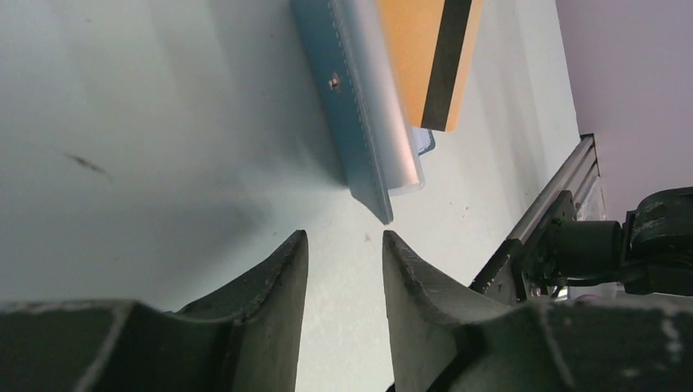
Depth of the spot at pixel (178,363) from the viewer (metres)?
The camera is separated from the spot at pixel (178,363) by 0.043 m.

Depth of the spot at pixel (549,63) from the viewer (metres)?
The camera is separated from the spot at pixel (549,63) by 0.463 m.

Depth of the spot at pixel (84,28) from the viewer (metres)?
The camera is separated from the spot at pixel (84,28) by 0.114 m.

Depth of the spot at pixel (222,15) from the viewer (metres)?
The camera is separated from the spot at pixel (222,15) by 0.148 m.

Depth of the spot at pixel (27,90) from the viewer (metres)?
The camera is separated from the spot at pixel (27,90) by 0.104 m.

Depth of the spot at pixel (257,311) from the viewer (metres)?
The camera is separated from the spot at pixel (257,311) by 0.069 m.

